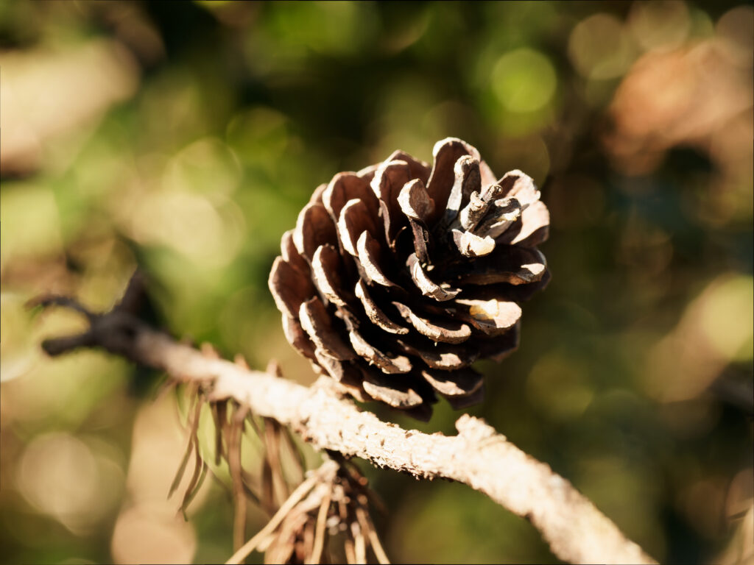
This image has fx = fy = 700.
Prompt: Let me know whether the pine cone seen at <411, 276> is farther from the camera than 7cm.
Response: yes

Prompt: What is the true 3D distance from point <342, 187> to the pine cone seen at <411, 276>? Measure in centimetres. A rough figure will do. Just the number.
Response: 2

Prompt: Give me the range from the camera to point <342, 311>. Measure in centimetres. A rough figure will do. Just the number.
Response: 11

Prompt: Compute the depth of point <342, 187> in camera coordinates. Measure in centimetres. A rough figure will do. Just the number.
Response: 12

